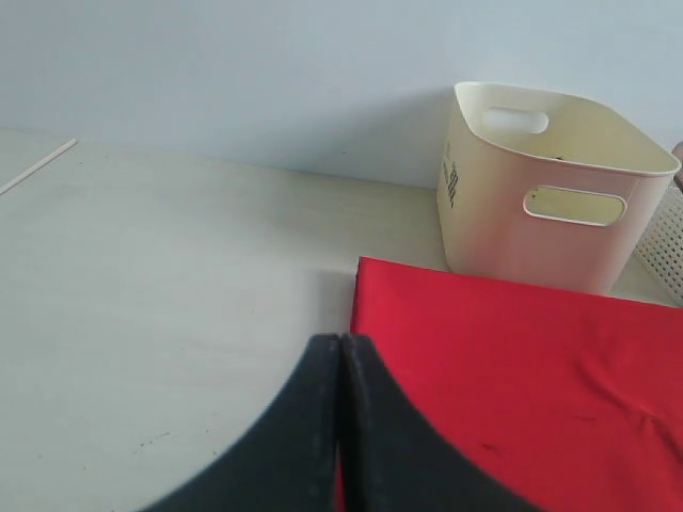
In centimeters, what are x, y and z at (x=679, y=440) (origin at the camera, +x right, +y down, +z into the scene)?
(22.7, 13.9, 35.4)

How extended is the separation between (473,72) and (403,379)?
376 millimetres

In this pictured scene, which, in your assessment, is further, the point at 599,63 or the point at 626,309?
the point at 599,63

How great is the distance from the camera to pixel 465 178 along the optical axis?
486mm

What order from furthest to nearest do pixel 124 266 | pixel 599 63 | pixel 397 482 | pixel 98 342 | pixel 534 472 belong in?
1. pixel 599 63
2. pixel 124 266
3. pixel 98 342
4. pixel 534 472
5. pixel 397 482

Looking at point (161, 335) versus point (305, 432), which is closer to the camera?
point (305, 432)

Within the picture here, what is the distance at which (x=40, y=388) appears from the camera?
13.48 inches

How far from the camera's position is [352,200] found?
25.05 inches

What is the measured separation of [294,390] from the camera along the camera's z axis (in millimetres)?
89

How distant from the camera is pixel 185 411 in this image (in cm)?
33.9

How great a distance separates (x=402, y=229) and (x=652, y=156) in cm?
24.6

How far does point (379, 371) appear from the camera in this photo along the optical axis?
0.319 feet

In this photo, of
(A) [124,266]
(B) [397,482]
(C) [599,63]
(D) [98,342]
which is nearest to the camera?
(B) [397,482]

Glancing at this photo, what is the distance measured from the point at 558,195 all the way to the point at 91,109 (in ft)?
1.816

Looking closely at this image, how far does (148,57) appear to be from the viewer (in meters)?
0.618

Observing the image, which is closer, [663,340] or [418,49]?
[663,340]

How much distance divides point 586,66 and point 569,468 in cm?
43.6

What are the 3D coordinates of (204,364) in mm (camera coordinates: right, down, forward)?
(-96, 94, 376)

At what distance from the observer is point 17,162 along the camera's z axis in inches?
24.08

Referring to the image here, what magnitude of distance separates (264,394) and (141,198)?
0.310 metres

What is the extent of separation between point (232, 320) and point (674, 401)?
335 mm

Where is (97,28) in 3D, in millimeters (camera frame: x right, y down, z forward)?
(-276, -233, 605)

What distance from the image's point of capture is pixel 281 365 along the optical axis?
38.3 cm
